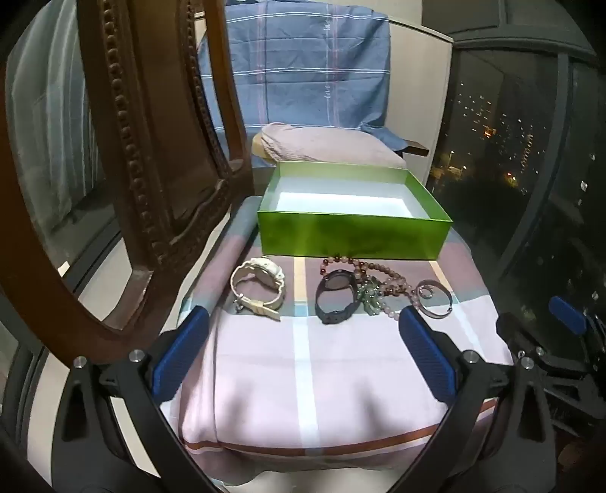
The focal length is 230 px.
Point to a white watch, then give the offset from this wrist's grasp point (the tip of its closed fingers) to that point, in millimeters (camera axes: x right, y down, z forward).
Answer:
(261, 292), offset (-50, 28, 147)

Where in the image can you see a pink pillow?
[325,146]

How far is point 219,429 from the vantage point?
14.1cm

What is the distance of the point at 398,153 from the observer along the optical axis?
0.92m

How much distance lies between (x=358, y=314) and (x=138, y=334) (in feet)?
0.73

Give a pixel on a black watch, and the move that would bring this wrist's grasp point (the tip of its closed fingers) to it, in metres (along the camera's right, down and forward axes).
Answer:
(335,297), offset (0.040, 0.034, 0.144)

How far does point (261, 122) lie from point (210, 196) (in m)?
0.81

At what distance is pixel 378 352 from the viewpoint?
0.699ft

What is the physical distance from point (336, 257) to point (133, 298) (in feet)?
0.85

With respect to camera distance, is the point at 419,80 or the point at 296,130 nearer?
the point at 296,130

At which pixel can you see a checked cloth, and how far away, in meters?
[303,364], 0.204 meters

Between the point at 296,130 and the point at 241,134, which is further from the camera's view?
the point at 296,130

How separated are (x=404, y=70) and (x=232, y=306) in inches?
49.54

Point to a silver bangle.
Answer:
(435,299)

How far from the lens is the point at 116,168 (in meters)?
0.12

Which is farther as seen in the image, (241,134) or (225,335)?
(241,134)

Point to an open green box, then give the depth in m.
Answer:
(352,235), 0.304 m

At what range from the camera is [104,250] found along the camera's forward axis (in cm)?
84.9

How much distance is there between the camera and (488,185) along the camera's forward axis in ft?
2.51

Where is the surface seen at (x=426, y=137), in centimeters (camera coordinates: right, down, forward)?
(68.5, -57.4, 106.5)

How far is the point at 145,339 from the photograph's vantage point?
140mm

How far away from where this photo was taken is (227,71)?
0.29 m

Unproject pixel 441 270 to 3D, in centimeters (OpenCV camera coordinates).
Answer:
(21.3, 4.5, 31.1)
